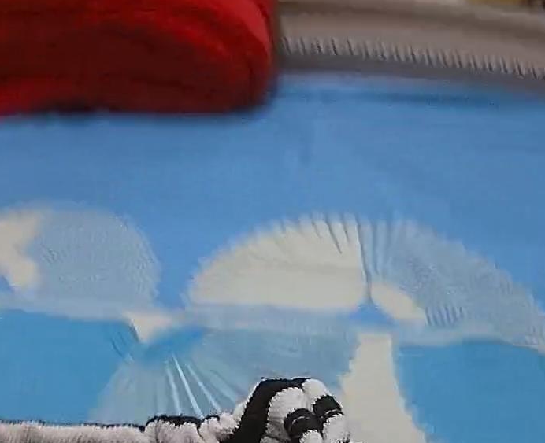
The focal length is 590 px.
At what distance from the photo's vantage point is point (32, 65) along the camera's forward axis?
79.7 cm

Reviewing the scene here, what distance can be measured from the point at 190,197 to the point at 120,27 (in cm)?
31.1

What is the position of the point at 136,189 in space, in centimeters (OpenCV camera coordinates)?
(-14.3, -3.6, 61.4)

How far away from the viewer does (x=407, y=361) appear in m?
0.364

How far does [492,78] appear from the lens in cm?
107.8

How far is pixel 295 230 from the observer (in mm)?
526

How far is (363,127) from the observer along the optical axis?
778mm

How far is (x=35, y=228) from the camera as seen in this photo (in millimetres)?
541

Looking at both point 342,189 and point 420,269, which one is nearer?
point 420,269

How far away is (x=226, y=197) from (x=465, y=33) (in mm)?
822

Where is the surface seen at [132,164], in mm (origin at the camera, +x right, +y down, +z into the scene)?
(-163, -69, 676)

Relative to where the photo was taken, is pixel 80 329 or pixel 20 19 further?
pixel 20 19

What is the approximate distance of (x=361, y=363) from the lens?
0.365m

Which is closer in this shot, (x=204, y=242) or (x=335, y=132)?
(x=204, y=242)

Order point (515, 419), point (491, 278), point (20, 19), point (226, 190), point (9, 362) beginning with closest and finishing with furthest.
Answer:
point (515, 419) < point (9, 362) < point (491, 278) < point (226, 190) < point (20, 19)

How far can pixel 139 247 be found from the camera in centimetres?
50.4

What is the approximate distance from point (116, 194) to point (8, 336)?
0.773 ft

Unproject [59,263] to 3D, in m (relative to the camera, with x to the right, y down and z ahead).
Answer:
(-0.183, 0.031, 0.483)

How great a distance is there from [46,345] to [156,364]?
0.086m

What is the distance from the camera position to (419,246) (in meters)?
0.496

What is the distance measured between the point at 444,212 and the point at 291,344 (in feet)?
0.826

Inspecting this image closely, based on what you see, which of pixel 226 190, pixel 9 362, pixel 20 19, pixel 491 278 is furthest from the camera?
pixel 20 19

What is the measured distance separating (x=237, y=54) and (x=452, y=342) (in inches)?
20.98
